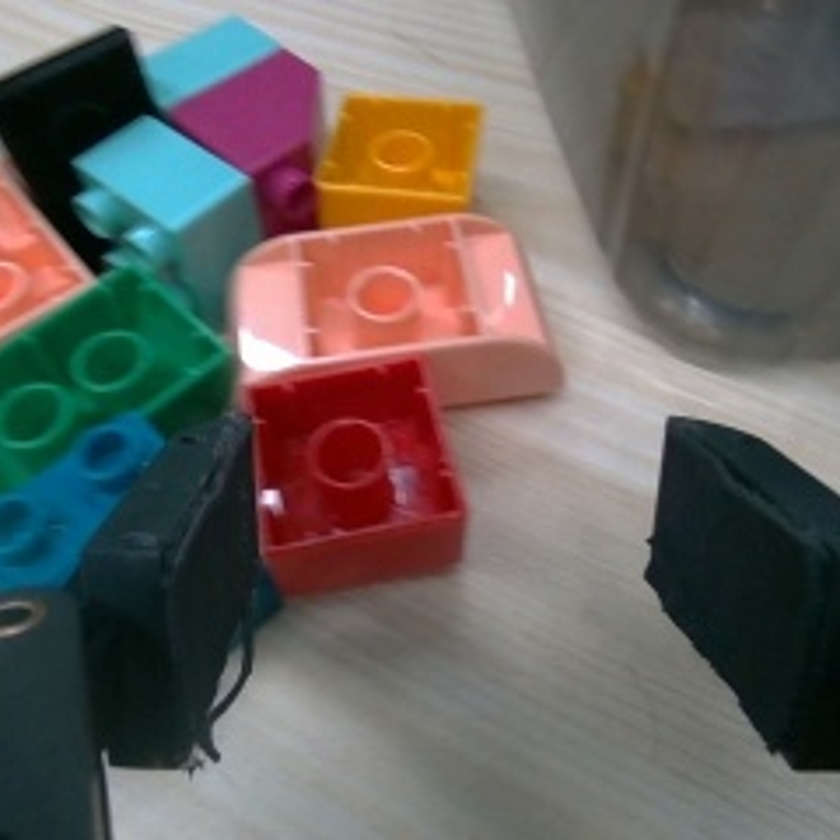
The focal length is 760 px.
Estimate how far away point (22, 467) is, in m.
0.127
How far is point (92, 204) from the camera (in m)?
0.148
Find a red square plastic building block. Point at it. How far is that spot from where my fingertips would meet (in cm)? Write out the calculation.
Where the fingertips would meet: pixel (450, 463), depth ~ 11.2 cm
Red square plastic building block: pixel (362, 516), depth ~ 12.2 cm
Ahead = object depth - fingertip depth = 12.2 - 11.2 = 1.0 cm
Right of the fingertips ~ -1.3 cm
Down from the fingertips ~ 0.9 cm
Total distance = sqrt(ahead**2 + right**2 + down**2) = sqrt(1.0**2 + (-1.3)**2 + 0.9**2) = 1.9 cm
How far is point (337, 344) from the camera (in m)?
0.139
